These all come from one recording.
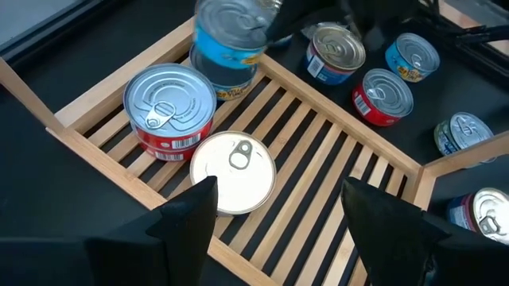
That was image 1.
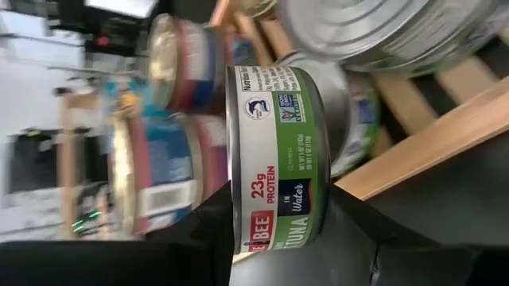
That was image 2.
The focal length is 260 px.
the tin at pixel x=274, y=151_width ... 3 centimeters
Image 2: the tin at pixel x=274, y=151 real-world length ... 7 centimeters
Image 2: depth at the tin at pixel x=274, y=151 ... 8 centimeters
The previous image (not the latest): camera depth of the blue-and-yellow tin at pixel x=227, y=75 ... 30 centimeters
